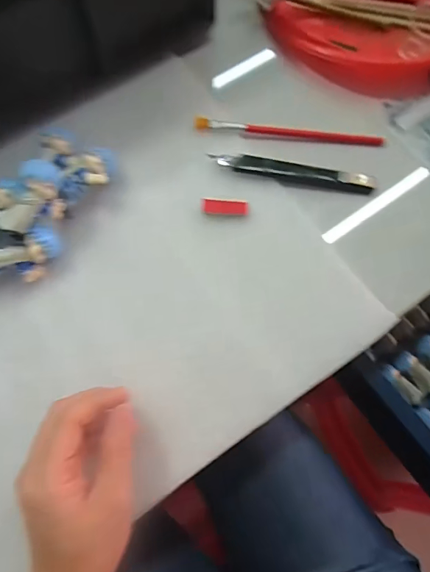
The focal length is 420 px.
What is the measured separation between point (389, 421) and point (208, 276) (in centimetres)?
29.4

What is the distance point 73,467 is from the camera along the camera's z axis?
0.782 ft

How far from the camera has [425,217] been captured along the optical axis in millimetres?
347

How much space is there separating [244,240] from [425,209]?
0.154 metres

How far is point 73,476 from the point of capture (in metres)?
0.236

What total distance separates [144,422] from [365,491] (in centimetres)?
75.5

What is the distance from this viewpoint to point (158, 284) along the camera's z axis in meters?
0.333

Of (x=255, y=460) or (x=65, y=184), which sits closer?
(x=65, y=184)

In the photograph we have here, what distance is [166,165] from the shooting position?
0.354 m

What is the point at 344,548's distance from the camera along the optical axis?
0.422m

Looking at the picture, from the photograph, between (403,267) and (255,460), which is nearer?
(403,267)

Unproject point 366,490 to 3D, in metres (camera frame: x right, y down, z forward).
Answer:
(0.314, 0.425, 0.873)

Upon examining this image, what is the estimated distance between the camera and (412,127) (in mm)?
386

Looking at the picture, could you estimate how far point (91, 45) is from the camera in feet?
1.121

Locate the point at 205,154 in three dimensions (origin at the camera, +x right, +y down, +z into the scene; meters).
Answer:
(-0.008, -0.112, 0.357)

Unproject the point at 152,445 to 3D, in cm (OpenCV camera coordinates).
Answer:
(-4.3, 11.1, 29.3)

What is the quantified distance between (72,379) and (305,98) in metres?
0.319

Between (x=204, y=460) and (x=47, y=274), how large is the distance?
18.3 cm

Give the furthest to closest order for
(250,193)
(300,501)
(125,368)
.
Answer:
(300,501)
(250,193)
(125,368)

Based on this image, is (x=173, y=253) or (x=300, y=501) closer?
(x=173, y=253)

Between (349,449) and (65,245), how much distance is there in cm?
76.8

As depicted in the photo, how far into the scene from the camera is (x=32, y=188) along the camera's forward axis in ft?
0.988

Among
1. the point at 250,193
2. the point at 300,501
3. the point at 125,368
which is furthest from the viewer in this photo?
the point at 300,501
